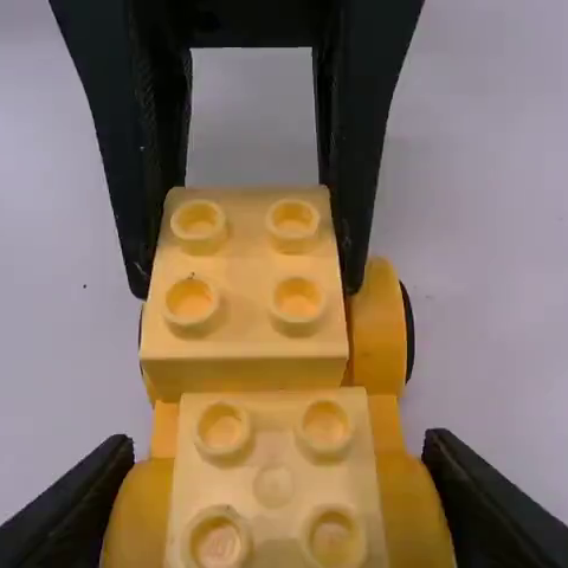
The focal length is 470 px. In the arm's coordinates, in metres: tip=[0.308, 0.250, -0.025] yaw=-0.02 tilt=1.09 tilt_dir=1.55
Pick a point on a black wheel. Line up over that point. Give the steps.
Black wheel: pixel (408, 331)
Where the gripper would land: (284, 459)
Error right in the picture ~ 0.028 m
Error up in the picture ~ 0.027 m
Picture right, in the arm's axes = (cos(yaw), sin(yaw)) = (cos(-0.02), sin(-0.02)) = (1.000, -0.020)
Picture up, in the arm's axes = (-sin(yaw), cos(yaw)) = (0.020, 1.000)
Move = error right * picture right + error up * picture up = 0.028 * (1.000, -0.020) + 0.027 * (0.020, 1.000) = (0.029, 0.026) m
Target = tip + move = (0.308, 0.250) + (0.029, 0.026) = (0.337, 0.276) m
Length of the move = sqrt(0.029**2 + 0.026**2) = 0.039 m
Lined up already (within 0.02 m)? 0.039 >= 0.02, so no
